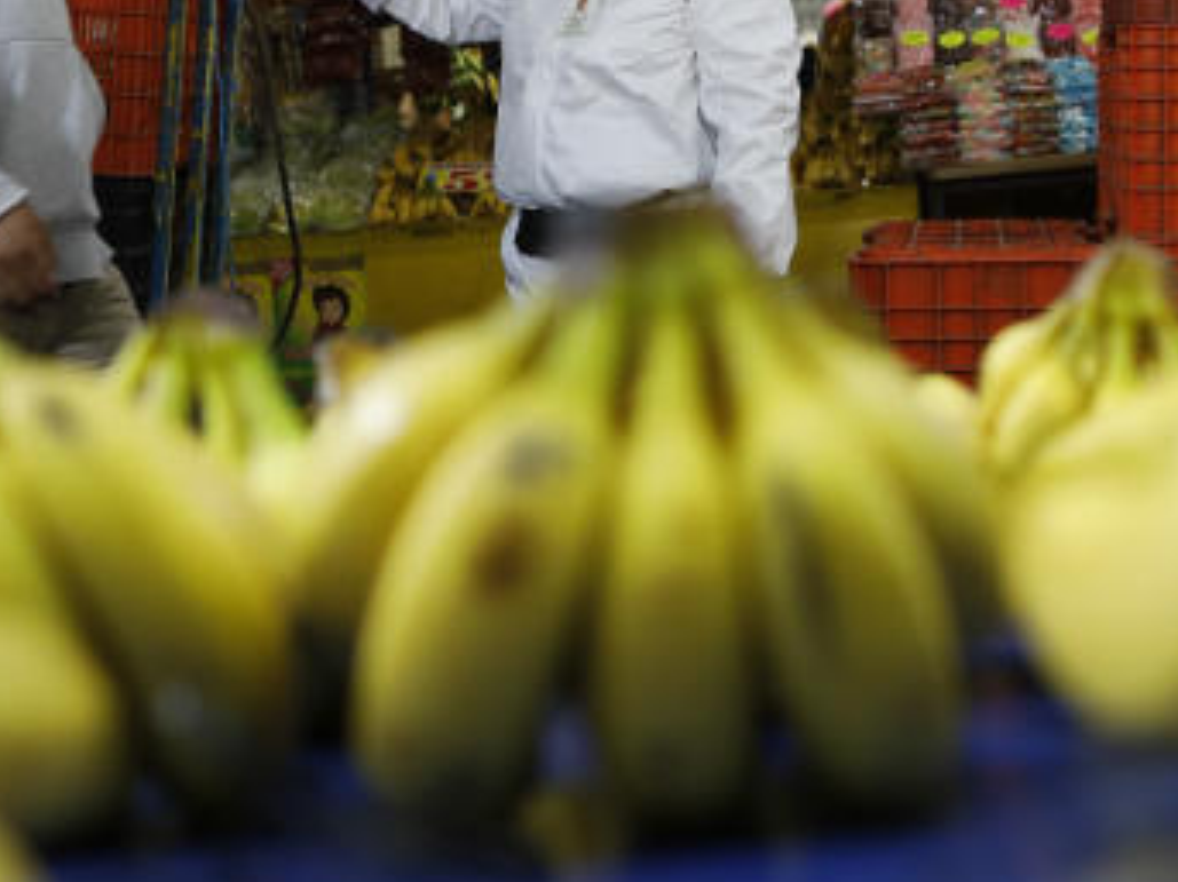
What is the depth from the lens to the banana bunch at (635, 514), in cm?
87.8
